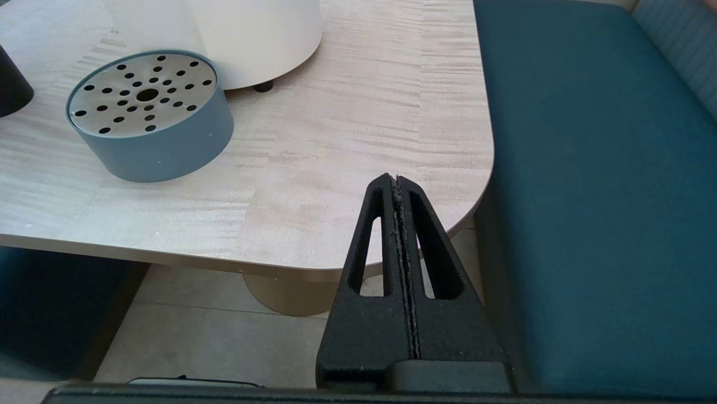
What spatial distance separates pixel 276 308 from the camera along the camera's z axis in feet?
3.35

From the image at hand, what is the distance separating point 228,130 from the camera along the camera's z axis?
1.083 ft

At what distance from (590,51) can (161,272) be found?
1385mm

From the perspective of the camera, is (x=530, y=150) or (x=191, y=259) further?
(x=530, y=150)

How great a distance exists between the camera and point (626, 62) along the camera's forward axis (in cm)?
94.2

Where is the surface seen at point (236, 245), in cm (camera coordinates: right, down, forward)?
(-9.1, 3.1, 26.8)

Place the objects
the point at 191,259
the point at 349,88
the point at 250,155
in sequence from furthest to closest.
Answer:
the point at 349,88, the point at 250,155, the point at 191,259

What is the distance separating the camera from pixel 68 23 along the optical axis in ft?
1.57

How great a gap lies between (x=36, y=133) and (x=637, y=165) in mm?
949

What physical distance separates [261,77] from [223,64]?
3.7cm

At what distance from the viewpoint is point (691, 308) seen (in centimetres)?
54.7

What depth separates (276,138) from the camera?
0.34 m

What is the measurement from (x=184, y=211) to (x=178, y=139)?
5.7 cm

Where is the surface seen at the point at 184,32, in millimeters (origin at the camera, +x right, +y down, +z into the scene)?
(-154, -150, 316)

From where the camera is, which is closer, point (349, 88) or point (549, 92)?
point (349, 88)

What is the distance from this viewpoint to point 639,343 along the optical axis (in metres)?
0.52

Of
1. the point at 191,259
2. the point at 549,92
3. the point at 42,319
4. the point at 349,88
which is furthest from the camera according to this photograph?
the point at 549,92

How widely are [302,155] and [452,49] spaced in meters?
0.24

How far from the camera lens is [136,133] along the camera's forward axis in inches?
10.67

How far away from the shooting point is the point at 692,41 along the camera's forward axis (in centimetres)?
93.7

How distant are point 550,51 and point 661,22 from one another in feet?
1.27

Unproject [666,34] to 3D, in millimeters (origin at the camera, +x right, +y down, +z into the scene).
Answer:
(876, -482, 1029)
